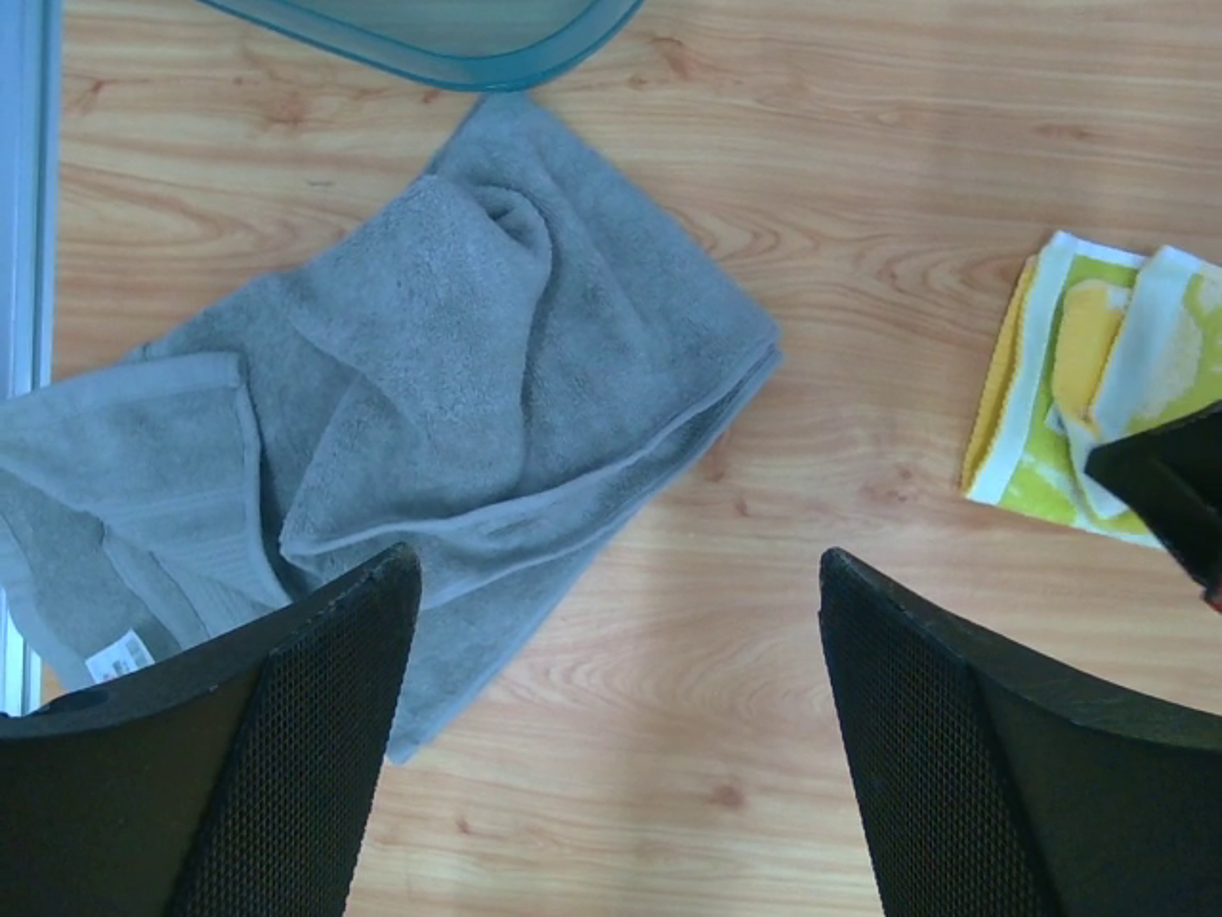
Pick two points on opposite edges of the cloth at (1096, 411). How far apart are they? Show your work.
True size: about 12.7 cm
Edges: (1066, 525), (1139, 256)
Apparent size = sqrt((1139 - 1066)^2 + (525 - 256)^2) = 279 px
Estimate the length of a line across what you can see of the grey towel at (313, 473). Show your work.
True size: about 31.8 cm
Edges: (143, 644), (616, 172)
Apparent size = sqrt((616 - 143)^2 + (644 - 172)^2) = 668 px
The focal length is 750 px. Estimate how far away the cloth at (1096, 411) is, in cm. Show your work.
Depth = focal length * true size / apparent size = 750 * 12.7 / 279 = 34.1 cm
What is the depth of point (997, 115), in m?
0.337
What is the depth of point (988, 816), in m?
0.079
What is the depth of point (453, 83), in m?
0.318
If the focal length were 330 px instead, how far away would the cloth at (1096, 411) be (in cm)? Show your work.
Depth = focal length * true size / apparent size = 330 * 12.7 / 279 = 15.0 cm
